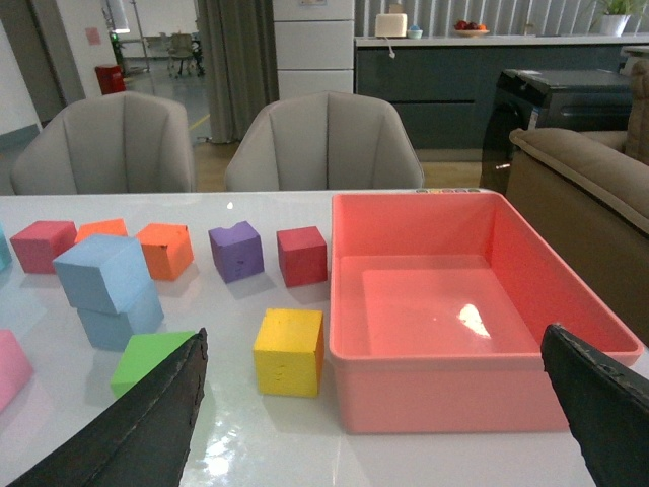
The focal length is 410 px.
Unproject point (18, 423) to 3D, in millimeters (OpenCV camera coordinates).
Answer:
(-296, 169, 386)

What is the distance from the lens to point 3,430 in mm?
379

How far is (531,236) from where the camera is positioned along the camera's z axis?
1.586 feet

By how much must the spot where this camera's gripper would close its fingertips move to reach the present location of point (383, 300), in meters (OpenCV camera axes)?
(0.069, 0.047, 0.436)

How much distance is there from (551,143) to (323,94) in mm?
939

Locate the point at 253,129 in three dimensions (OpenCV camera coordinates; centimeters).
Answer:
(-18.1, -29.5, 100.1)

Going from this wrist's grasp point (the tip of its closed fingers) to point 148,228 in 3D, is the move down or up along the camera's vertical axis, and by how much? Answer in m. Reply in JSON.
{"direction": "up", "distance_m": 0.051}

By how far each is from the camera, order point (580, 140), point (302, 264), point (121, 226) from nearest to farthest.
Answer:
1. point (302, 264)
2. point (121, 226)
3. point (580, 140)

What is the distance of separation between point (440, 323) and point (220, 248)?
30.3 cm

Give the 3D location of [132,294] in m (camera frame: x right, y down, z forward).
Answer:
(-0.216, 0.052, 0.448)

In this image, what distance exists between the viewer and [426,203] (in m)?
0.59

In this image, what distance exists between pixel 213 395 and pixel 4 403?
203mm

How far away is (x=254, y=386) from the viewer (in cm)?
41.9

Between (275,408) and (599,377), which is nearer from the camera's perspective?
(599,377)

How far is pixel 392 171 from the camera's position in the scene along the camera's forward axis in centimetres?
99.5

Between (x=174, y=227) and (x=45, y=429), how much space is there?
304 millimetres

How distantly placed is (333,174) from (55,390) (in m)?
0.80

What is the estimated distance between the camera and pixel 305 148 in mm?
1045

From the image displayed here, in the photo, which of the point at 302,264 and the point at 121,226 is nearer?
the point at 302,264

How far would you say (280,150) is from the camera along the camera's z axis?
103.3 cm

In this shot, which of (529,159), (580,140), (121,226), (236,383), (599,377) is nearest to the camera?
(599,377)

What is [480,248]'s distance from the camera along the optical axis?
2.030ft

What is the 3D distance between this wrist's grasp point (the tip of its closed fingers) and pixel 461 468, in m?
0.31

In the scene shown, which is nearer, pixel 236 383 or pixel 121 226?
pixel 236 383

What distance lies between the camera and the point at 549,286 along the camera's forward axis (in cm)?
44.2

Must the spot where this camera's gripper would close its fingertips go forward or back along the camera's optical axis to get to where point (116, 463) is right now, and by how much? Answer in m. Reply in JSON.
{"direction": "back", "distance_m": 0.036}

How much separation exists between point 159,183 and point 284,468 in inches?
34.49
